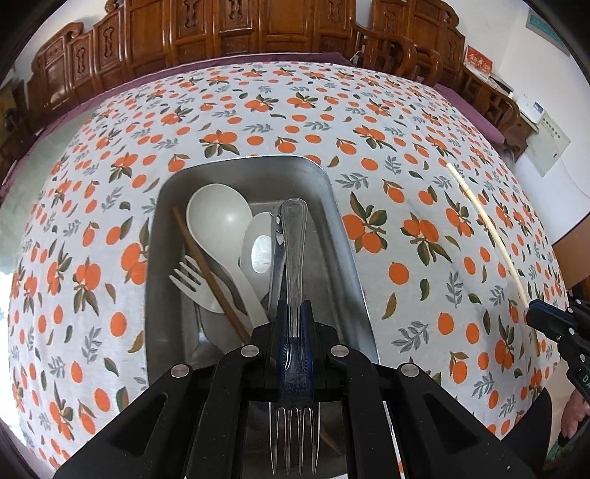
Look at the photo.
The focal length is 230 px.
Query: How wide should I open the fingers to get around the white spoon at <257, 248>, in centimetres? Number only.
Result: 2.3
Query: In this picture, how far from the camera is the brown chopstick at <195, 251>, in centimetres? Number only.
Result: 14.9
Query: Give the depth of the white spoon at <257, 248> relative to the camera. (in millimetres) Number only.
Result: 166
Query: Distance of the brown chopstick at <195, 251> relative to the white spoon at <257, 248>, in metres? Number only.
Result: 0.045
